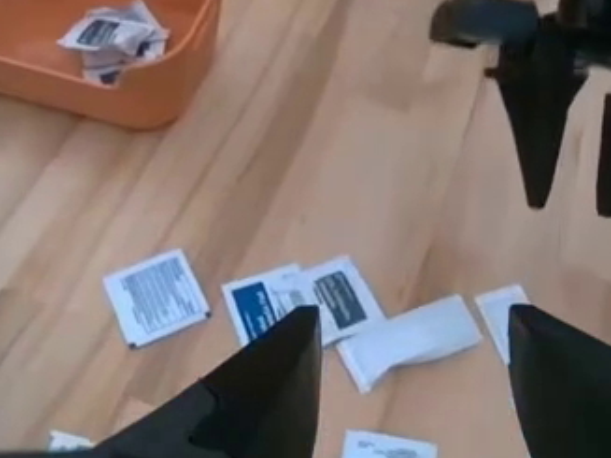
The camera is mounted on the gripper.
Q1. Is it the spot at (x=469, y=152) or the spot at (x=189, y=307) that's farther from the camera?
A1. spot at (x=469, y=152)

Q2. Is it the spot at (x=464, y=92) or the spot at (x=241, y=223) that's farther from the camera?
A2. spot at (x=464, y=92)

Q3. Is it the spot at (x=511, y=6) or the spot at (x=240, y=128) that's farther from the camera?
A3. spot at (x=240, y=128)

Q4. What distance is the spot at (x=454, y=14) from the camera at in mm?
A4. 276

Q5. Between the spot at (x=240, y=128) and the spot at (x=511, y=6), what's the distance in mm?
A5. 224

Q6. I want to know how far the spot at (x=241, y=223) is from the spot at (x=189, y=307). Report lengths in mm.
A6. 66

